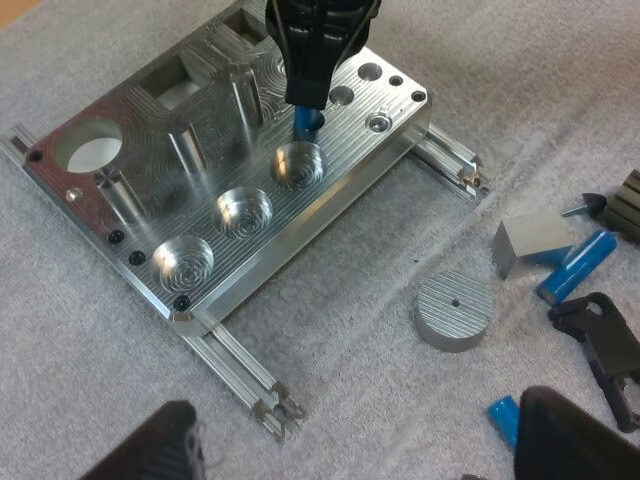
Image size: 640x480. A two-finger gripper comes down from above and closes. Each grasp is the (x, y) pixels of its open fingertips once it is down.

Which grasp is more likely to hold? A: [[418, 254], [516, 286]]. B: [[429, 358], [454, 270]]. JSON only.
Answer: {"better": "B", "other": "slips"}

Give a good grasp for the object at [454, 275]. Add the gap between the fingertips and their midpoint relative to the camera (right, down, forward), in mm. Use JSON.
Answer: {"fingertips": [[401, 297], [502, 333]], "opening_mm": 72, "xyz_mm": [81, 44, 420]}

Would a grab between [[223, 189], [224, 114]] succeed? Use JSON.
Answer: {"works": false, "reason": "slips"}

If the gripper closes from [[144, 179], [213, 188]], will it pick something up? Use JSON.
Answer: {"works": false, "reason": "slips"}

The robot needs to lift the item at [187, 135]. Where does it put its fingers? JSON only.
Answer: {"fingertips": [[163, 164], [216, 144]]}

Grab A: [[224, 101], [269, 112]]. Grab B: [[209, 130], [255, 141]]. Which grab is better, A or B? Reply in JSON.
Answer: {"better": "A", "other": "misses"}

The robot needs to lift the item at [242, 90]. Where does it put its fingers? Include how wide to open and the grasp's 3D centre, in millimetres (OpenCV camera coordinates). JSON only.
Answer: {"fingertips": [[221, 111], [275, 98]], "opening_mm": 39, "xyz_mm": [-59, -103, 430]}

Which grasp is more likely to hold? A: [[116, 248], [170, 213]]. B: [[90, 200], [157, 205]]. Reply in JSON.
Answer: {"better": "B", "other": "misses"}

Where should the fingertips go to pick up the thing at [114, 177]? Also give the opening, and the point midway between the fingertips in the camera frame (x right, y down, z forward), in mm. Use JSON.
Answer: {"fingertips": [[97, 218], [151, 186]], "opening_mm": 40, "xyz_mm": [-135, -32, 397]}

